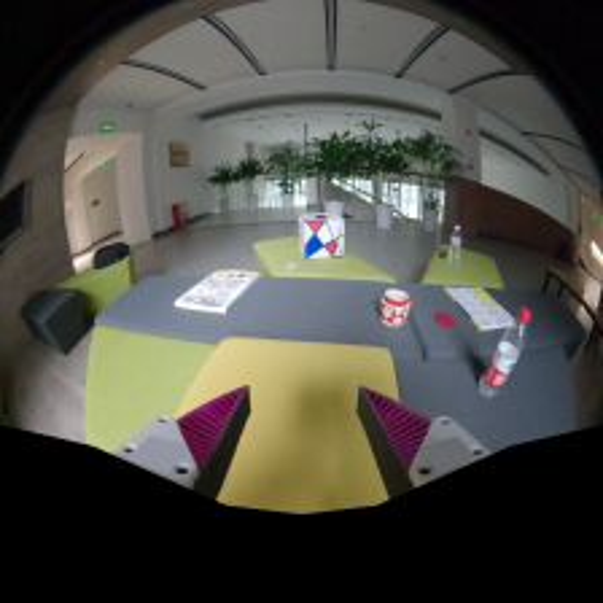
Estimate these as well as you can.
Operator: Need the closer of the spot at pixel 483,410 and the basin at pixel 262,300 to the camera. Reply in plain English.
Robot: I don't see a basin.
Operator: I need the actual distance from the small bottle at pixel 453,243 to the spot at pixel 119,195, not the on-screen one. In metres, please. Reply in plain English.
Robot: That's roughly 5.798 m.
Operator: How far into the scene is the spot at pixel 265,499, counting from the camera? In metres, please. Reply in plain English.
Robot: 0.255 m.
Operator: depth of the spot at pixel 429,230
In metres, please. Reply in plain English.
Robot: Its depth is about 3.928 m.
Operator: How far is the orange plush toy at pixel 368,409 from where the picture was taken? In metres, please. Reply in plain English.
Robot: I'd need a view that shows the orange plush toy, and this one doesn't.
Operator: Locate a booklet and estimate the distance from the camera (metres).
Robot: 219,289, 0.917 m
